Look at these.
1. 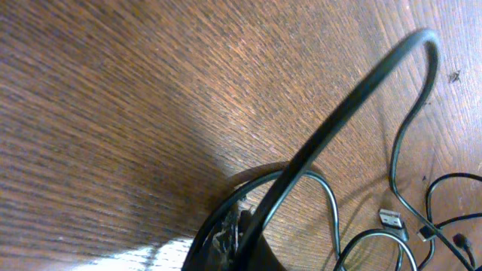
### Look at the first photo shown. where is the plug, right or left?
right

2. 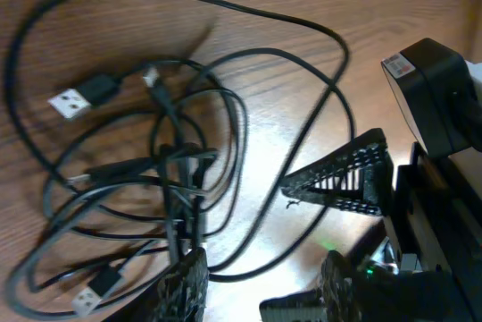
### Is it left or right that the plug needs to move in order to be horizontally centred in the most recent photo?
right

